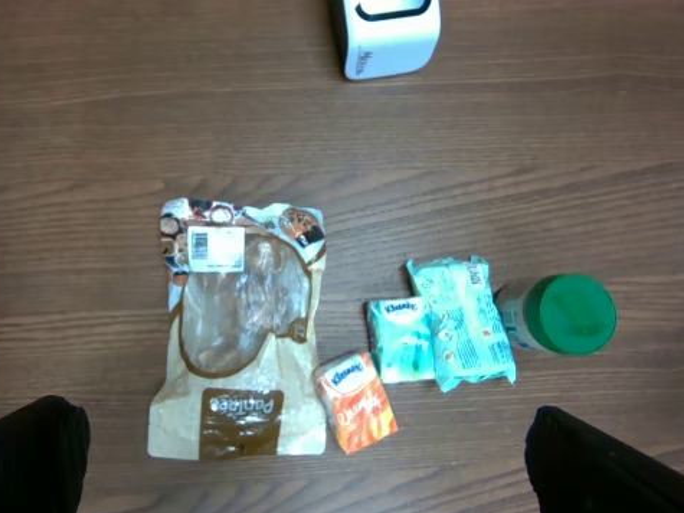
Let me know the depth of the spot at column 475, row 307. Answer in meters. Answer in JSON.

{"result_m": 0.442}

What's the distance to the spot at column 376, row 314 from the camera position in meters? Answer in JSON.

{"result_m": 0.420}

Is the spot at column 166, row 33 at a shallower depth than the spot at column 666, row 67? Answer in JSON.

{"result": true}

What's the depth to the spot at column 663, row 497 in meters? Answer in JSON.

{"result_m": 0.065}

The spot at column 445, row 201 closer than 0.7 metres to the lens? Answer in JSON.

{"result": true}

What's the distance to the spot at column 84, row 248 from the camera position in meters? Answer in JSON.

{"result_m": 0.416}

